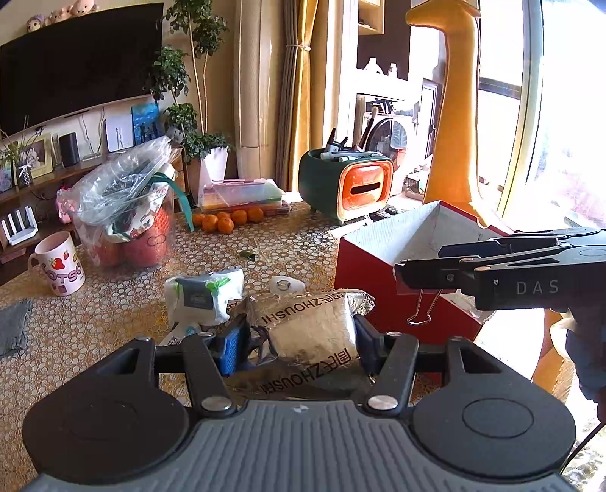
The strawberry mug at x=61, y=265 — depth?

From the lens, the strawberry mug at x=61, y=265 is about 354 mm away.

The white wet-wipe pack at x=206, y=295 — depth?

From the lens, the white wet-wipe pack at x=206, y=295 is about 326 mm away.

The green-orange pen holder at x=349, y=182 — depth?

From the lens, the green-orange pen holder at x=349, y=182 is about 566 mm away.

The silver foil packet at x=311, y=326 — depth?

From the lens, the silver foil packet at x=311, y=326 is about 117 mm away.

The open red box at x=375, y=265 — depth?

From the lens, the open red box at x=375, y=265 is about 320 mm away.

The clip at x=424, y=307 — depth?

From the lens, the clip at x=424, y=307 is about 272 mm away.

